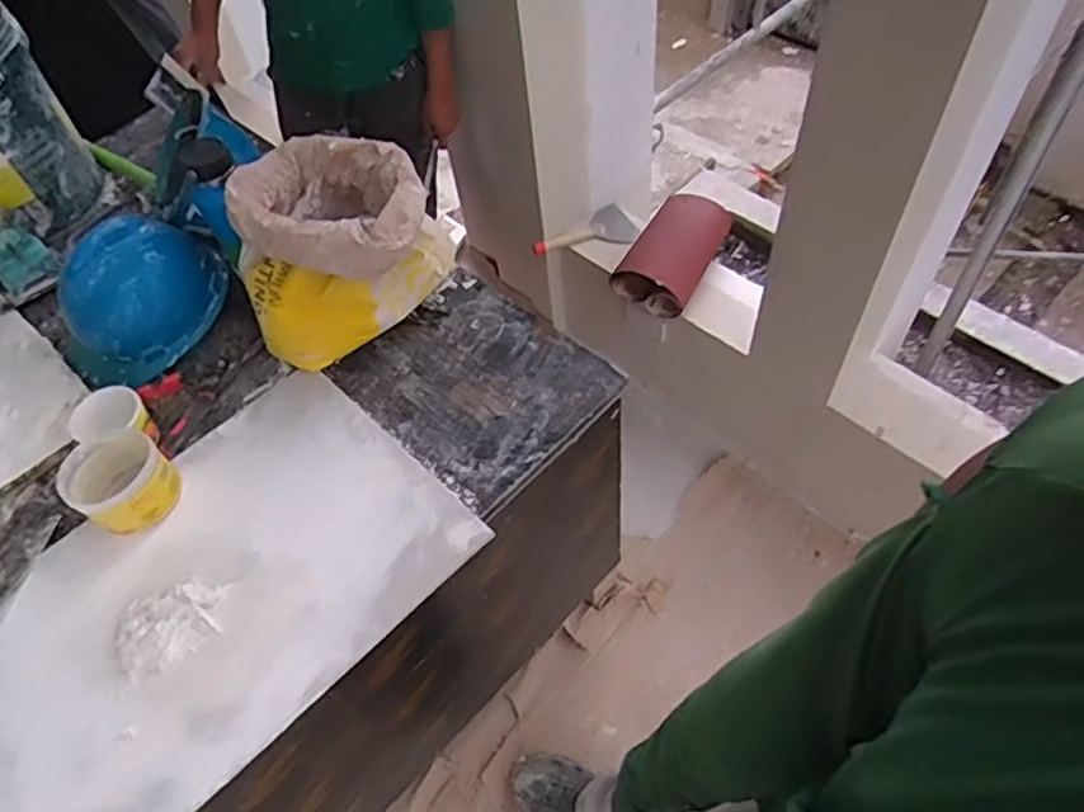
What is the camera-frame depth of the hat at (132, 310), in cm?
110.9
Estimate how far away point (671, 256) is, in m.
1.64
